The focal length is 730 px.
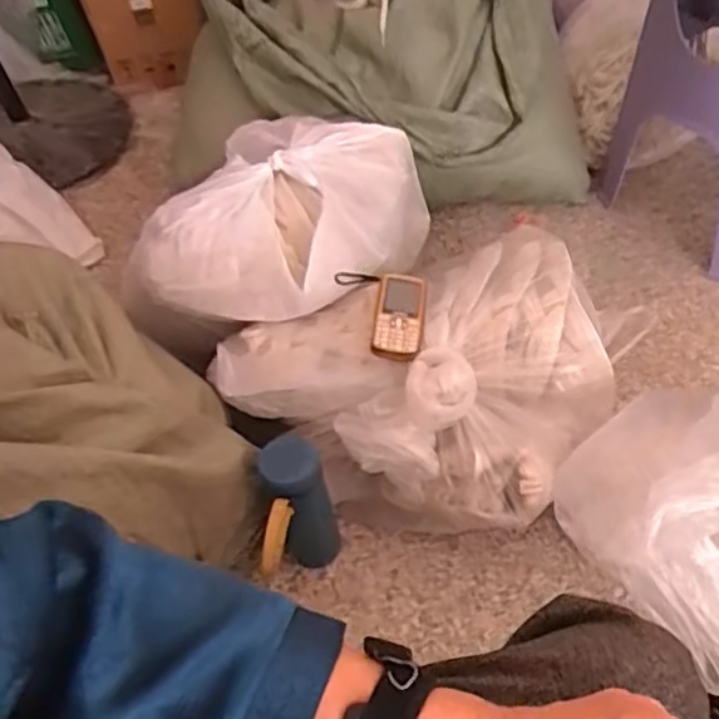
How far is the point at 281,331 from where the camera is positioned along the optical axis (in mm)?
895

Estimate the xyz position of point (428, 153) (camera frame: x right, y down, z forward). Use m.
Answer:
(0.114, -0.311, 1.148)

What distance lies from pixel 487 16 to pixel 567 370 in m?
0.597

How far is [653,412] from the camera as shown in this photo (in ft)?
2.486

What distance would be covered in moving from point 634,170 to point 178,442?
0.969 m

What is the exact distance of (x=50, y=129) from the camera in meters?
1.565

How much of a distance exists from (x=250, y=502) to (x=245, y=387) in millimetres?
130

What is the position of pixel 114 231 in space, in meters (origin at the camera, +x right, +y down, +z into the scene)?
(-0.442, -0.230, 1.458)

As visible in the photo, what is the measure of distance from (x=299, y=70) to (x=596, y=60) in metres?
0.488

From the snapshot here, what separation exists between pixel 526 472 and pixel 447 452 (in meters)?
0.109

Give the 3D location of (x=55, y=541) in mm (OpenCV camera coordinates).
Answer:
(-127, 79, 327)

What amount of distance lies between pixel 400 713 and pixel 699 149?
1337 mm

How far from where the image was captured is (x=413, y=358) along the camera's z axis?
2.719ft

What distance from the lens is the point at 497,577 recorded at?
0.890 meters

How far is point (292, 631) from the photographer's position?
0.319 m

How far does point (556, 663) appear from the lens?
0.379 meters

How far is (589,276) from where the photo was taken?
45.39 inches

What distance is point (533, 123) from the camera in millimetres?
1134
